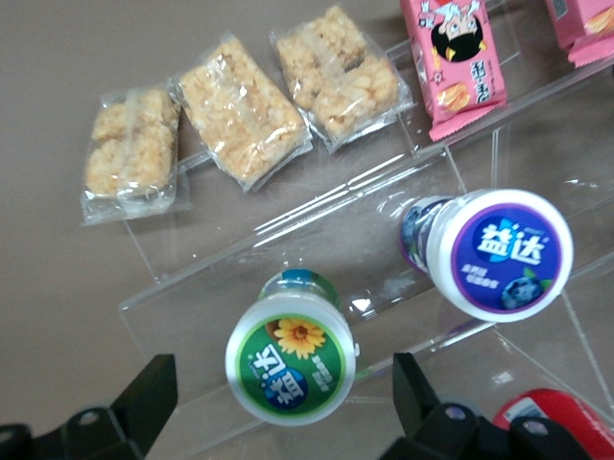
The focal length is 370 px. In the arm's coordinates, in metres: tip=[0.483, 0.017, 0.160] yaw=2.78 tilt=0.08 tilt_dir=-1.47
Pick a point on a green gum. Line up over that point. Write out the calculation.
Green gum: pixel (291, 359)
Where the gripper would land: (288, 357)
Gap right in the picture ~ 0.002 m
Gap up in the picture ~ 0.001 m
Picture right, in the arm's axes = (cos(yaw), sin(yaw)) = (cos(2.78), sin(2.78)) = (-0.935, 0.354)
Picture up, in the arm's axes = (-sin(yaw), cos(yaw)) = (-0.354, -0.935)
Move = gap right * picture right + gap up * picture up = 0.002 * (-0.935, 0.354) + 0.001 * (-0.354, -0.935) = (-0.002, 0.000) m
Target = tip + move = (0.483, 0.017) + (-0.002, 0.000) = (0.481, 0.017) m
Distance to move = sqrt((-0.002)**2 + 0.000**2) = 0.002 m
Lined up before the move (within 0.02 m)? 0.002 < 0.02, so yes
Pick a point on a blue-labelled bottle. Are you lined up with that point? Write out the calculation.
Blue-labelled bottle: pixel (499, 254)
Where the gripper would land: (288, 357)
Gap right in the picture ~ 0.086 m
Gap up in the picture ~ 0.042 m
Picture right, in the arm's axes = (cos(yaw), sin(yaw)) = (cos(2.78), sin(2.78)) = (-0.935, 0.354)
Picture up, in the arm's axes = (-sin(yaw), cos(yaw)) = (-0.354, -0.935)
Move = gap right * picture right + gap up * picture up = 0.086 * (-0.935, 0.354) + 0.042 * (-0.354, -0.935) = (-0.095, -0.009) m
Target = tip + move = (0.483, 0.017) + (-0.095, -0.009) = (0.388, 0.008) m
Distance to move = sqrt((-0.095)**2 + (-0.009)**2) = 0.095 m
Lined up (within 0.02 m)? 0.095 >= 0.02, so no
